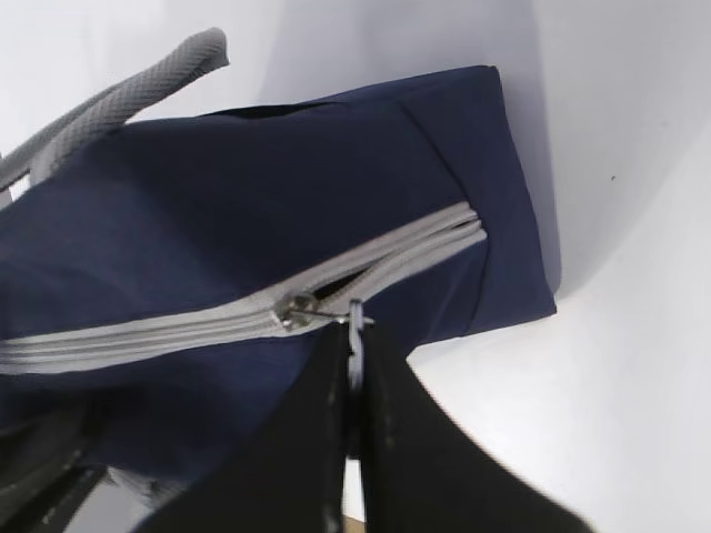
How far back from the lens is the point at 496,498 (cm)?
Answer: Roughly 6 centimeters
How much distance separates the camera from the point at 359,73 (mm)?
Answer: Roughly 346 millimeters
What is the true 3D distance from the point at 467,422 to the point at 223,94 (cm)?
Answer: Roughly 30 centimeters
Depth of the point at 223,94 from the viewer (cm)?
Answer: Roughly 43 centimeters
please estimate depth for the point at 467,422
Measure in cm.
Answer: Roughly 36 centimeters
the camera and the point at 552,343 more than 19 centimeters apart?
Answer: Yes
